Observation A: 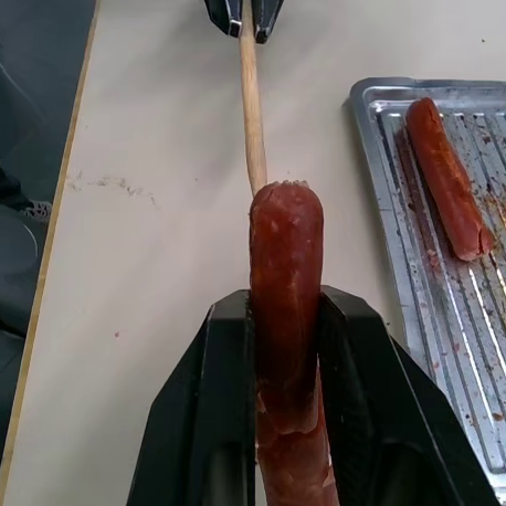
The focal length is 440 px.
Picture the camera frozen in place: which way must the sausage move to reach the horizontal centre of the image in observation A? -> Left.
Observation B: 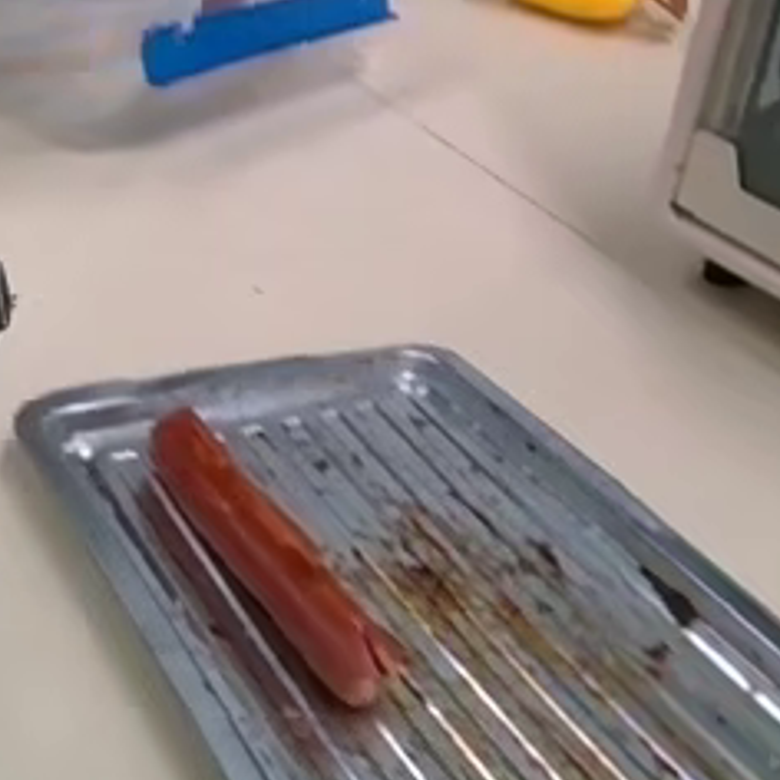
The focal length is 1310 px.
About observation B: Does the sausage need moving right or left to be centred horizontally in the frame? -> Right.
